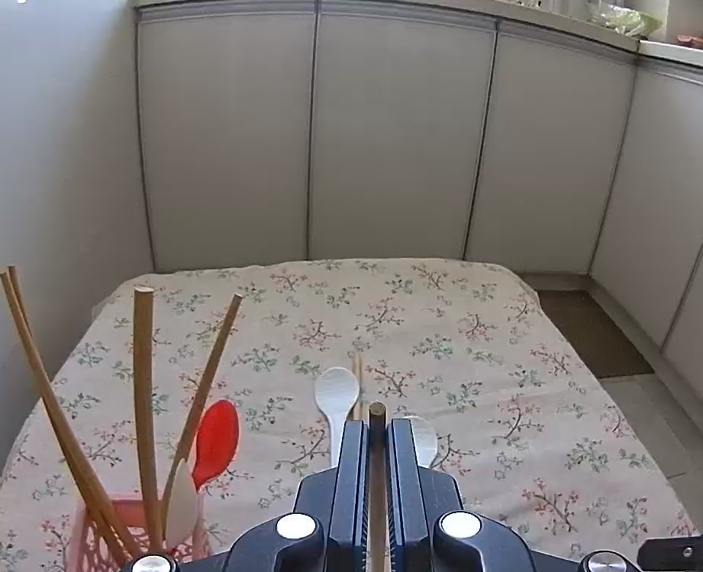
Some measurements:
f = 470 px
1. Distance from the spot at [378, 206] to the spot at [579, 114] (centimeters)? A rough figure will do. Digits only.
57
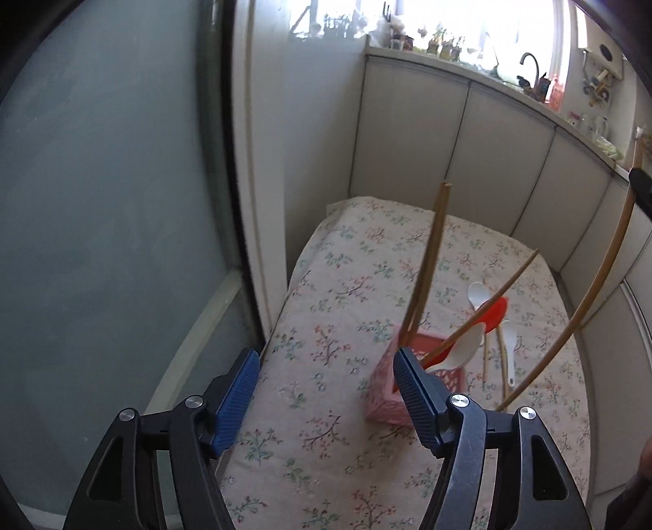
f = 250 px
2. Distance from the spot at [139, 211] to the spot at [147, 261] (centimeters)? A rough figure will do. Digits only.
3
